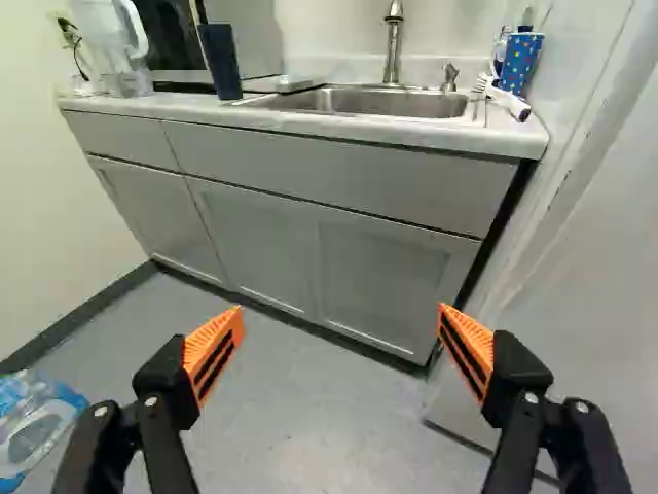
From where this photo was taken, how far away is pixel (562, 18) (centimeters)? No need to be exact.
47
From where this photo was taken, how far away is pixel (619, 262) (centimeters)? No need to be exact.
32
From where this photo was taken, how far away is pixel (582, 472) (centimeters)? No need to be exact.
8
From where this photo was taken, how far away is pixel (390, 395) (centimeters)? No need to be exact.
82
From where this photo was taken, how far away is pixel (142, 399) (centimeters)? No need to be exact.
10
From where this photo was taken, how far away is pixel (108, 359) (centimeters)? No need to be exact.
93
